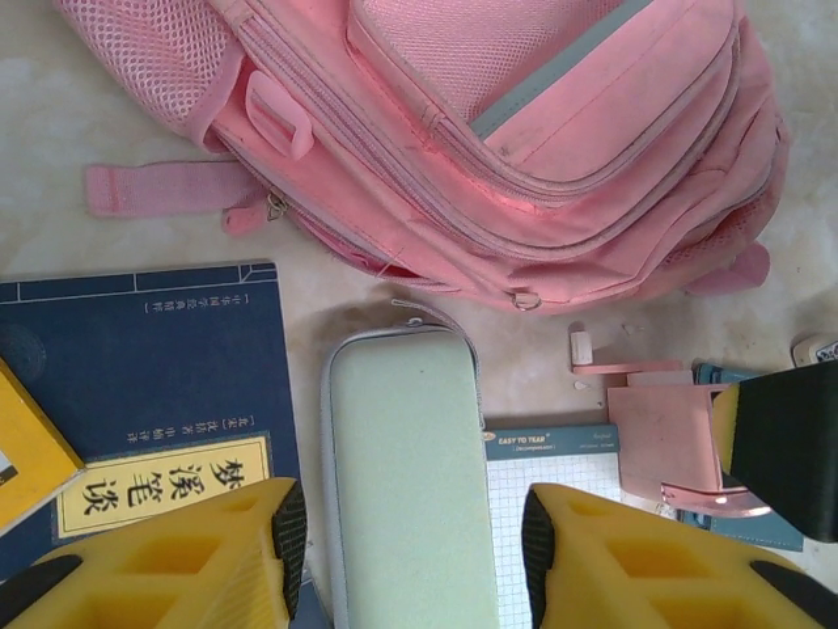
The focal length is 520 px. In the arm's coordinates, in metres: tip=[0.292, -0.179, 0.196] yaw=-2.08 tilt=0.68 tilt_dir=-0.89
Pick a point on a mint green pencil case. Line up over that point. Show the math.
Mint green pencil case: at (400, 472)
Going straight down, the gripper lands at: (319, 445)
Offset right in the picture ≈ 0.034 m
Offset up in the picture ≈ -0.011 m
Picture right, in the arm's axes = (cos(yaw), sin(yaw)) = (cos(-2.08), sin(-2.08)) = (-0.487, -0.873)
Picture up, in the arm's axes = (-sin(yaw), cos(yaw)) = (0.873, -0.487)
Move = offset right × picture right + offset up × picture up = 0.034 × (-0.487, -0.873) + (-0.011) × (0.873, -0.487) = (-0.026, -0.024) m
Goal = tip + move = (0.292, -0.179) + (-0.026, -0.024) = (0.266, -0.203) m
Length of the move = √((-0.026)² + (-0.024)²) = 0.035 m
Already lined up (within 0.02 m)? 0.035 ≥ 0.02, so no
